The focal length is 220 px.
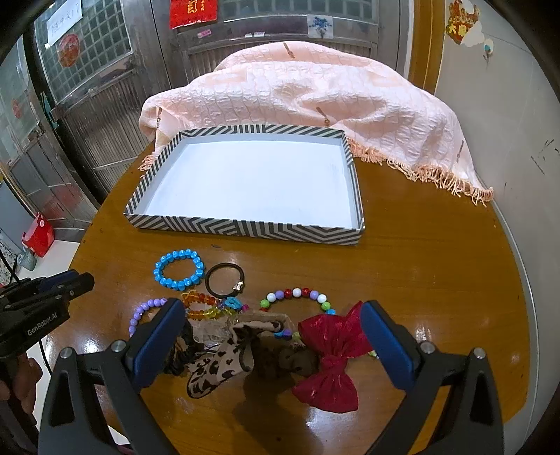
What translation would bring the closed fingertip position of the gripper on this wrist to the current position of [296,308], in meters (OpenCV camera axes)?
(0.026, 0.035, 0.085)

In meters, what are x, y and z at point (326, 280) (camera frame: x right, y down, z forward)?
(0.061, 0.046, 0.229)

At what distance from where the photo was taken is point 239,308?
19.9 centimetres

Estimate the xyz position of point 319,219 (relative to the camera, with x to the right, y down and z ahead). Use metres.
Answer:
(0.063, -0.025, 0.275)

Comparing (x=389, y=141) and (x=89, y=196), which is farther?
(x=89, y=196)

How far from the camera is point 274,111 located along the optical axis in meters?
0.370

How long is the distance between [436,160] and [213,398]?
52.0cm

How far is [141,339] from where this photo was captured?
0.227 feet

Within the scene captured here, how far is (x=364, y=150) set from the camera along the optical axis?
0.359 meters

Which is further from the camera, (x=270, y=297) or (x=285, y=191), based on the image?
(x=285, y=191)

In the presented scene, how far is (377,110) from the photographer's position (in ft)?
1.007

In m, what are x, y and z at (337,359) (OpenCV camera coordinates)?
(0.059, 0.107, 0.162)

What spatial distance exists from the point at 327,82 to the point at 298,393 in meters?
0.544

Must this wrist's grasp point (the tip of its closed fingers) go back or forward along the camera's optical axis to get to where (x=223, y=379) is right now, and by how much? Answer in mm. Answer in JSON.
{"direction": "back", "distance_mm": 31}

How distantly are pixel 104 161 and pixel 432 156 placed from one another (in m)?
1.403

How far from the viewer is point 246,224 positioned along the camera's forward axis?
0.787 feet

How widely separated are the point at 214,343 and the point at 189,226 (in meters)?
0.149

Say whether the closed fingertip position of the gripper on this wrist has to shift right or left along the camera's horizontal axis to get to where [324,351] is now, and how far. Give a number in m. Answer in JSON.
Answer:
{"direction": "right", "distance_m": 0.046}

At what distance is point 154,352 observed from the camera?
0.071 m

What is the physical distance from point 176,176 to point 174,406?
353 millimetres

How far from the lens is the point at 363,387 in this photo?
6.25 inches

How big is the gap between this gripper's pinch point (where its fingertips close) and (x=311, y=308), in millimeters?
100

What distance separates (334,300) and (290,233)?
8.9 cm

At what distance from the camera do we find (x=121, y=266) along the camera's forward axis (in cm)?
25.7

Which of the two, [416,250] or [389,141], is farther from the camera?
[389,141]

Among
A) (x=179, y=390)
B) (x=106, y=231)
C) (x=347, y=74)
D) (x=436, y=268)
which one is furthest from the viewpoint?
(x=347, y=74)

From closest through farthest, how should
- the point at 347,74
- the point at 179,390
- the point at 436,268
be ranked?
the point at 179,390, the point at 436,268, the point at 347,74
